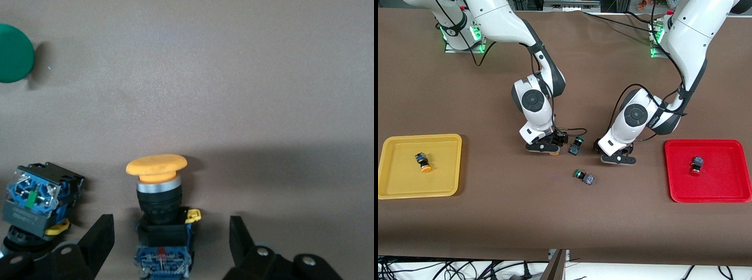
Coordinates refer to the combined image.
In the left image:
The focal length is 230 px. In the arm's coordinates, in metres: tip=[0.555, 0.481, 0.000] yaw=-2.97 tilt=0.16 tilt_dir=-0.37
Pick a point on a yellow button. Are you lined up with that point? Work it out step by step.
Yellow button: at (157, 199)
Spot straight below the gripper: (173, 223)
Error right in the image ≈ -0.005 m
Error up in the image ≈ 0.025 m
Image right, in the arm's axes = (cos(yaw), sin(yaw)) = (cos(-2.97), sin(-2.97)) = (-0.985, -0.171)
Image up, in the arm's axes = (-sin(yaw), cos(yaw)) = (0.171, -0.985)
Move = error right × image right + error up × image up = -0.005 × (-0.985, -0.171) + 0.025 × (0.171, -0.985) = (0.009, -0.024) m
Target = tip + move = (0.555, 0.481) + (0.009, -0.024) = (0.564, 0.457) m
Length of the move = √(0.009² + (-0.024)²) = 0.026 m
Lined up (within 0.02 m)? 0.026 ≥ 0.02, so no
